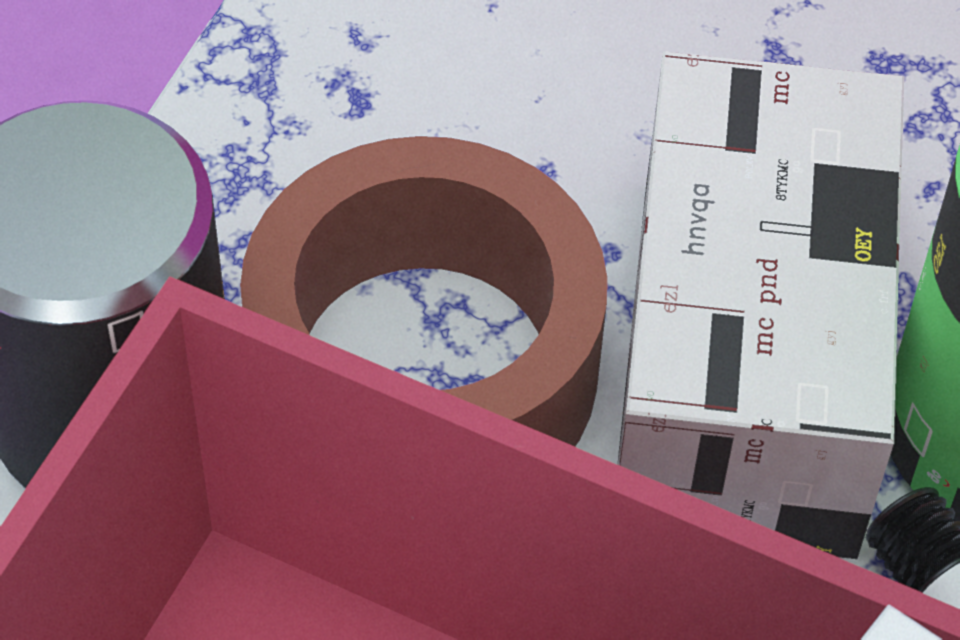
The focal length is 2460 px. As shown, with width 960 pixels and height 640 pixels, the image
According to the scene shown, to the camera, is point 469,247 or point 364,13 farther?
point 364,13

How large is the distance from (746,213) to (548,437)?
134 millimetres

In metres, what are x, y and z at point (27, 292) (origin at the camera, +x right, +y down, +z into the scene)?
(-0.118, -0.007, 0.640)

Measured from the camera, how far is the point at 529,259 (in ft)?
2.452

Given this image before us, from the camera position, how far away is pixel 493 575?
664 millimetres

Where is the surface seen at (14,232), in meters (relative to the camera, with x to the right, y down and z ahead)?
(-0.123, -0.023, 0.651)

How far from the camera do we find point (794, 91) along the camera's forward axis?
73.7 centimetres

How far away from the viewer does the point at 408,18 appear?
0.839 meters

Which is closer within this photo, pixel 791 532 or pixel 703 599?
pixel 703 599

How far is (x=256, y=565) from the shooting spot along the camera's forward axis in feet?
2.355

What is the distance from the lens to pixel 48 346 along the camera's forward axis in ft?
2.132

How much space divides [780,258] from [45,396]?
210mm

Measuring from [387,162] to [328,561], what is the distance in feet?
0.407

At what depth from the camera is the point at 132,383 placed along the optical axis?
24.25 inches

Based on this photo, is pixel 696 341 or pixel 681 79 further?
pixel 681 79

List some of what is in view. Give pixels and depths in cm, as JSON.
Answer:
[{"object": "box", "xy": [769, 294], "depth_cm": 69.6}]

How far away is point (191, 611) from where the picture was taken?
0.709m

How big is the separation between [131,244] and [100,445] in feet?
0.208
